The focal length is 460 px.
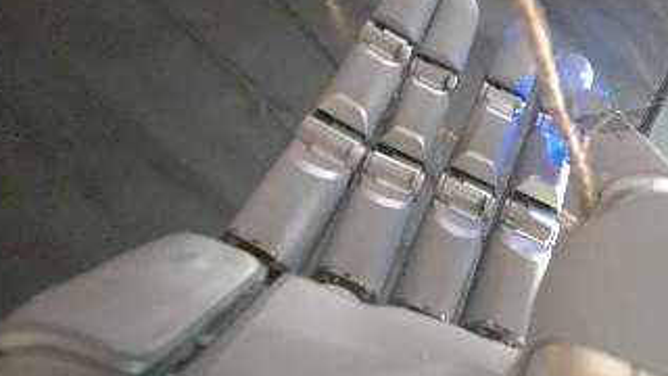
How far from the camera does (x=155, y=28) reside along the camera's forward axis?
448 millimetres

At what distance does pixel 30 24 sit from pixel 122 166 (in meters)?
0.11

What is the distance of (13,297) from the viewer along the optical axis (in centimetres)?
40.9

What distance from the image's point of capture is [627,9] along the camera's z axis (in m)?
0.75

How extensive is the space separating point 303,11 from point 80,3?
18.5 cm

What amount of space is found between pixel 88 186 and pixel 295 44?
215 millimetres

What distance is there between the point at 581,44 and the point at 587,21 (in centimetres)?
4.3

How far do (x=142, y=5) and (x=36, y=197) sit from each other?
0.541 feet

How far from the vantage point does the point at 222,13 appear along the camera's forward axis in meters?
0.47

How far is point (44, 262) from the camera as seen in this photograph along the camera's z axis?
41.6 centimetres

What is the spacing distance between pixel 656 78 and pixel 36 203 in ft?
3.04

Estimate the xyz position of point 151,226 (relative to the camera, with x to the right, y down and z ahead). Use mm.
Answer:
(-147, 31, 444)

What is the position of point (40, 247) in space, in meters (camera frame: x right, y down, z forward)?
(-0.213, 0.043, 0.415)

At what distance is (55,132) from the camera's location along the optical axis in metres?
0.42

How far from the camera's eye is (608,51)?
0.72m

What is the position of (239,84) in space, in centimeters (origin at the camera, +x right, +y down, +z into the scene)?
(-8.2, -9.0, 47.5)

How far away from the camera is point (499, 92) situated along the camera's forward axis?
12.2 centimetres

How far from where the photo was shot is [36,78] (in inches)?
16.39
